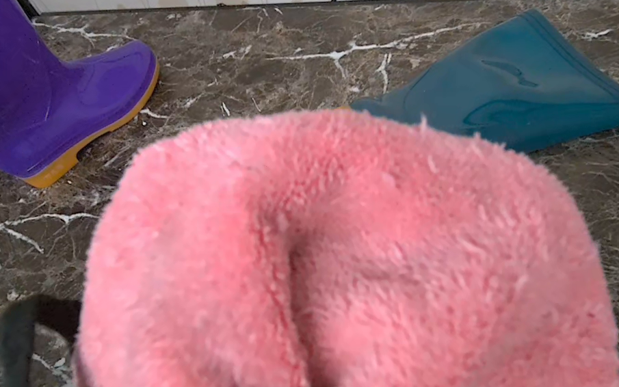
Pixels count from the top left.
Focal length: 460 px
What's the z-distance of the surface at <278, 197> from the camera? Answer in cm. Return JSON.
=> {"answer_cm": 8.1}
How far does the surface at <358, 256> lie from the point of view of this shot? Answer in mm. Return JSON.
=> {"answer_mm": 81}
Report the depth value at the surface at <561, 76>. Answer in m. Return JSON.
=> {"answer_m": 0.484}
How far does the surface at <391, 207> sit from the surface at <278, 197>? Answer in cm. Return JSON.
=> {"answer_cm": 2.0}
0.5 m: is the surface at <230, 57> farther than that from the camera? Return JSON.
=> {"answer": true}
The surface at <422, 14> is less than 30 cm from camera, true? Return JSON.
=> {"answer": false}
